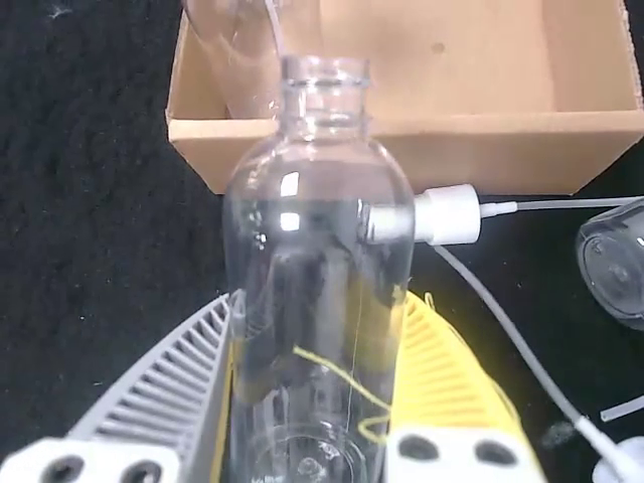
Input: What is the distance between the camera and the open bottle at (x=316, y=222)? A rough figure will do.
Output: 3 in
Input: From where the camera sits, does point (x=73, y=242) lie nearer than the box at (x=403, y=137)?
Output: no
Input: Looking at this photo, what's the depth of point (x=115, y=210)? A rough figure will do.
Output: 9 in
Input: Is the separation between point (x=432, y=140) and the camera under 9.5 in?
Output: yes
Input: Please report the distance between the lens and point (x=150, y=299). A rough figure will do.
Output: 8 in
